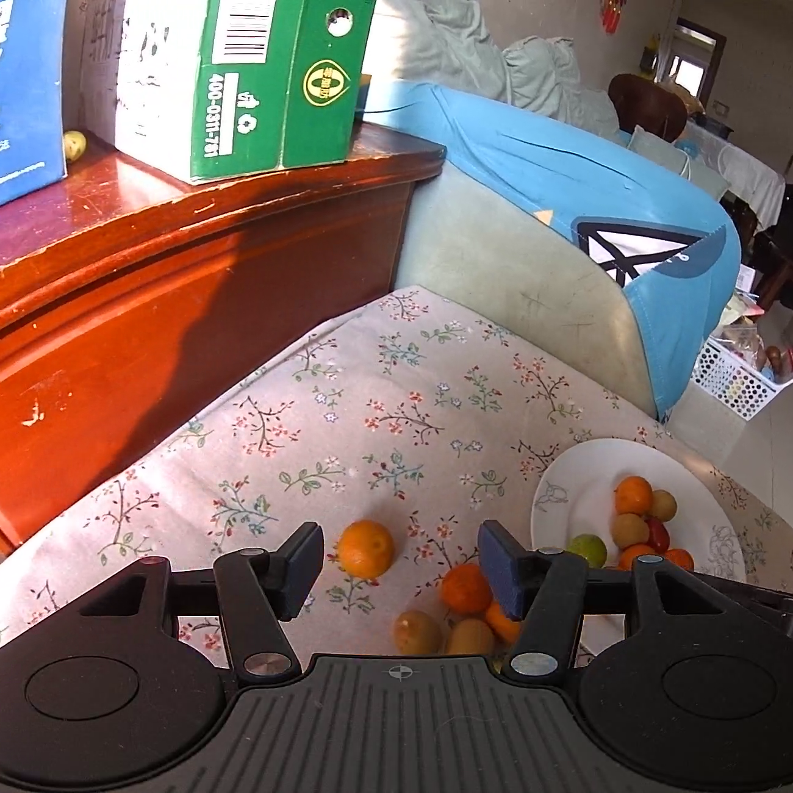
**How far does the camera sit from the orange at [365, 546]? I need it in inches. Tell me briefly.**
The range from the camera to the orange at [365, 546] is 9.9 in.

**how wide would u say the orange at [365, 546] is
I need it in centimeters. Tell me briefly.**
The orange at [365, 546] measures 3.3 cm across.

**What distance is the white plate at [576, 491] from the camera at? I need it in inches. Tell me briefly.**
In this image, the depth of the white plate at [576, 491] is roughly 12.8 in.

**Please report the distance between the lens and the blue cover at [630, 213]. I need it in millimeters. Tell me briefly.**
The estimated depth of the blue cover at [630, 213] from the camera is 325 mm.

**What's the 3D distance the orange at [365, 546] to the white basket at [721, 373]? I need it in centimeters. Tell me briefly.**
As the crow flies, the orange at [365, 546] to the white basket at [721, 373] is 125.6 cm.

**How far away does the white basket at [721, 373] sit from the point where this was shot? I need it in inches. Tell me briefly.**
The distance between the lens and the white basket at [721, 373] is 42.0 in.

